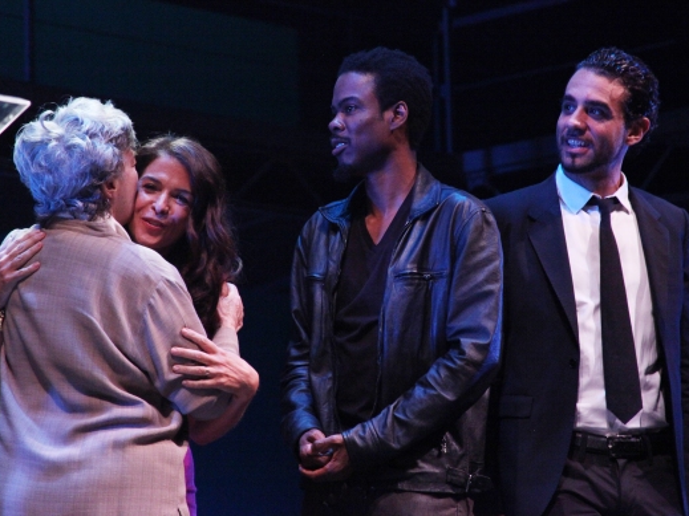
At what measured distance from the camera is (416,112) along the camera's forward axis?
6.51 m

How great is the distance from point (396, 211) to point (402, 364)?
619 millimetres

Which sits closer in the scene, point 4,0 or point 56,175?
point 56,175

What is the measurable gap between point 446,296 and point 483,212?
0.30m

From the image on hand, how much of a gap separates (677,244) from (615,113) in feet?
1.47

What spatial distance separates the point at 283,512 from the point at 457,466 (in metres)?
10.00

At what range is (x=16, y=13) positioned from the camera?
13.5 m

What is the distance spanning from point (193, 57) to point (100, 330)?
29.9ft

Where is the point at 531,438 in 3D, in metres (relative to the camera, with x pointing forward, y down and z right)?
(5.74, 0.46, 0.48)

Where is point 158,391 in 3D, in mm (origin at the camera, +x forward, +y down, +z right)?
(4687, 277, -384)

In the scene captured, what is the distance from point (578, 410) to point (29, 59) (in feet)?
18.6

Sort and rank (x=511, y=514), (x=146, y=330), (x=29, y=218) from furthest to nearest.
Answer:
1. (x=29, y=218)
2. (x=511, y=514)
3. (x=146, y=330)

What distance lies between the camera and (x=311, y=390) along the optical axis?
593 centimetres

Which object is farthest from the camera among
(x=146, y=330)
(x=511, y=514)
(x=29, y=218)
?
(x=29, y=218)

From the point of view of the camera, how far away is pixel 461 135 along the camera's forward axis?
1439 cm

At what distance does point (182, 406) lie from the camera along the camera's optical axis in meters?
4.70

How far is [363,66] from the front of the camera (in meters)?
6.47

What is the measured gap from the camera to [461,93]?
570 inches

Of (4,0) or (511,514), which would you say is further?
(4,0)

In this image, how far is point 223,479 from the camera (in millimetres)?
15047

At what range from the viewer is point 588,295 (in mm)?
5987

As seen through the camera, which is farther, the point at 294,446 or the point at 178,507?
the point at 294,446

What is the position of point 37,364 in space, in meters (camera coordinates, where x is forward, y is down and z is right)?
(4.53, 0.21, -0.61)
